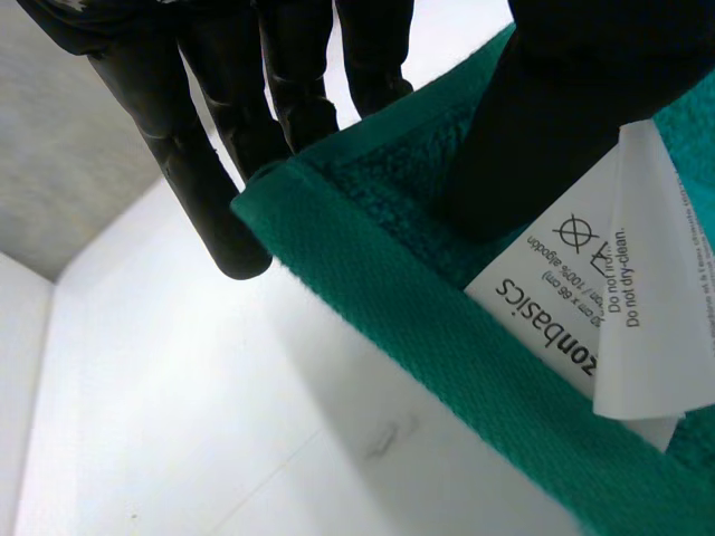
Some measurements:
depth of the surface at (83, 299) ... 0.52 meters.
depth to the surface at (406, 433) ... 0.21 meters.
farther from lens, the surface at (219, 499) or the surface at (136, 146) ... The surface at (136, 146).
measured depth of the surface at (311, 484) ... 0.22 meters.
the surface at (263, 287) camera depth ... 0.33 meters.
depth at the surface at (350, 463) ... 0.21 meters.
